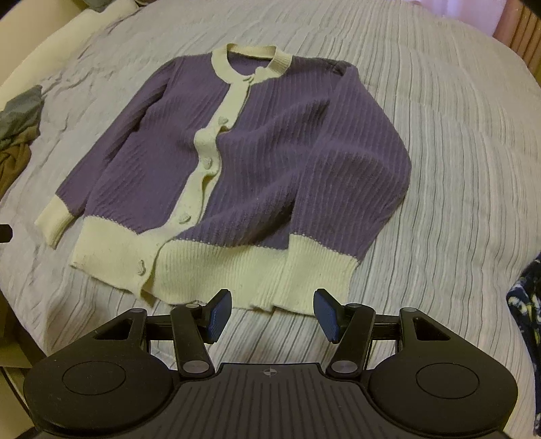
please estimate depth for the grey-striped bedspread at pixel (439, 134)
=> 325 mm.
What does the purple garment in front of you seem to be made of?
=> Knitted fabric
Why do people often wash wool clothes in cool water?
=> To keep them from shrinking
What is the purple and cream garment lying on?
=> It is lying on a pale ribbed bedspread.
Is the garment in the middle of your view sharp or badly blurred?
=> Fairly sharp
